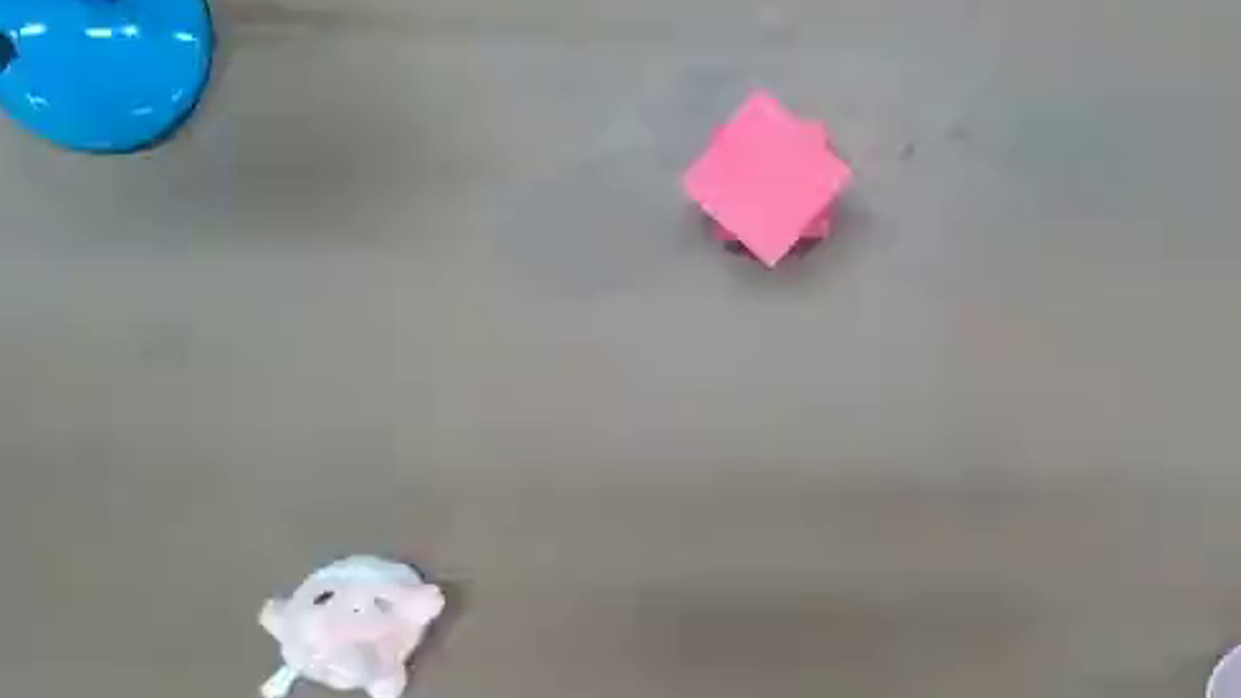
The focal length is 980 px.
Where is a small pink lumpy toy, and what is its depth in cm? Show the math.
Position in the image: (350, 628)
Edge pixels: (266, 634), (430, 627)
Apparent size = sqrt((430 - 266)^2 + (634 - 627)^2) = 164 px
Physical size ≈ 9.7 cm
Distance = focal length * physical size / apparent size = 980 * 9.7 / 164 = 58.0 cm
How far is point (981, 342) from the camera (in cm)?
59.9
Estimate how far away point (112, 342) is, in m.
0.601
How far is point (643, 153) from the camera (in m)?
0.584
